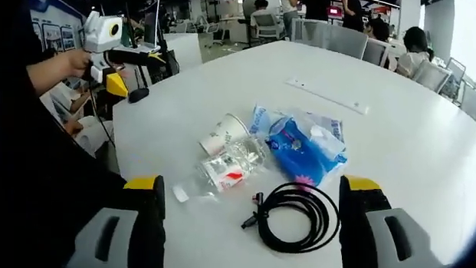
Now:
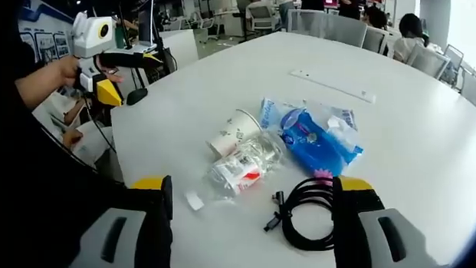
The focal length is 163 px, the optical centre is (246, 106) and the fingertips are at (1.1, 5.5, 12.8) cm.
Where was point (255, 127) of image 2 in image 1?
[243, 132]
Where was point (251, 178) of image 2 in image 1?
[234, 178]
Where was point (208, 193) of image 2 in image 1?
[193, 188]
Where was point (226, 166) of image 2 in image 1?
[211, 164]
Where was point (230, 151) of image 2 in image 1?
[217, 151]
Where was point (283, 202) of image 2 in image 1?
[261, 203]
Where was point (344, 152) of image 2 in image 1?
[325, 160]
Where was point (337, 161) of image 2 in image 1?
[317, 169]
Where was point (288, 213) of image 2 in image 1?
[265, 213]
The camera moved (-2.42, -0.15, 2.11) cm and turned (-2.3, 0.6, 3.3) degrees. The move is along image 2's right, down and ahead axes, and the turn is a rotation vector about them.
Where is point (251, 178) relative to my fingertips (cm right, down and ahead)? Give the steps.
Same point in image 1: (234, 178)
Lens distortion: too large to triangulate
Depth by eye ≈ 22.6 cm
Right of the camera ≈ 0.8 cm
Down from the camera ≈ 10.7 cm
Offset = (right, down, depth) − fingertips = (0.8, 10.7, 22.6) − (1.1, 5.5, 12.8) = (-0.3, 5.2, 9.8) cm
Between the fingers? no
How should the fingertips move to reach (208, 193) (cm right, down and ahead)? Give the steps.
Same point in image 1: (193, 188)
Lens distortion: too large to triangulate
Depth by eye ≈ 24.1 cm
Right of the camera ≈ -6.5 cm
Down from the camera ≈ 14.8 cm
Offset = (right, down, depth) − fingertips = (-6.5, 14.8, 24.1) − (1.1, 5.5, 12.8) = (-7.6, 9.3, 11.3) cm
Between the fingers? no
